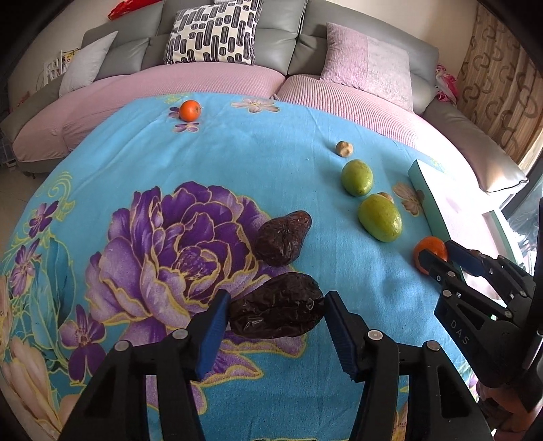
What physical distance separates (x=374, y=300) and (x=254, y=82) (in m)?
0.592

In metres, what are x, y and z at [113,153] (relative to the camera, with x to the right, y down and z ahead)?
(-0.213, -0.114, 0.195)

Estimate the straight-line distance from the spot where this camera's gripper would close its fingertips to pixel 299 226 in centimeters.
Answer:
5.4

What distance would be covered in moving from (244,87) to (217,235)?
468 mm

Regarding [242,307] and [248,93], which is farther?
[248,93]

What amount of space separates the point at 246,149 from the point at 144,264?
175 mm

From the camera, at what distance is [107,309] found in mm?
108

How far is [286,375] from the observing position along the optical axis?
4.42 inches

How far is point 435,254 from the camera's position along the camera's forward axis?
0.159 m

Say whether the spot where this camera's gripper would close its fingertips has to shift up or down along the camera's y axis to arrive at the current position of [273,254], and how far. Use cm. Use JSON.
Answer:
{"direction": "up", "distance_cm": 2.5}

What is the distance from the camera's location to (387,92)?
0.561 m

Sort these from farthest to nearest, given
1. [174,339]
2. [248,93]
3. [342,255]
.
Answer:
[248,93], [342,255], [174,339]

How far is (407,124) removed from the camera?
45.0 centimetres

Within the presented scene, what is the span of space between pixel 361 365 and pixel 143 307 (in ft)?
0.441

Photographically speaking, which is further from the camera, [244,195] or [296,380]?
[244,195]

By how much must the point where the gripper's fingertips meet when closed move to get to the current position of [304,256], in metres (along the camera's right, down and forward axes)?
(0.024, -0.021, 0.035)

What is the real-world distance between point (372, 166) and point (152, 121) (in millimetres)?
348

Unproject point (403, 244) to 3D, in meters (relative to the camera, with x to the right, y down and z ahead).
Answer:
(0.138, 0.006, 0.195)

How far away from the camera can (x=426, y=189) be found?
8.87 inches

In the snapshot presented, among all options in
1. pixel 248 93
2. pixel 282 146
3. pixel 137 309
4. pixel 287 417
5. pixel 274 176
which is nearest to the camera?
pixel 287 417

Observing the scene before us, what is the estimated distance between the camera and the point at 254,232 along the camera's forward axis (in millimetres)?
169

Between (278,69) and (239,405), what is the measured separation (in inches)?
41.67

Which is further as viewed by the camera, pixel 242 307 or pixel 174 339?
pixel 242 307

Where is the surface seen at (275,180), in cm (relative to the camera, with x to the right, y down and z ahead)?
(0.0, -6.0, 21.0)

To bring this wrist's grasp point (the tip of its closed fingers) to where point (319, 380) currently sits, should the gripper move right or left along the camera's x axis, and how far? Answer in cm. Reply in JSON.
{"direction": "right", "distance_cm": 2.9}

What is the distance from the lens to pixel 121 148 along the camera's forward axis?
0.203 meters

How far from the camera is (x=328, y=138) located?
29.1 centimetres
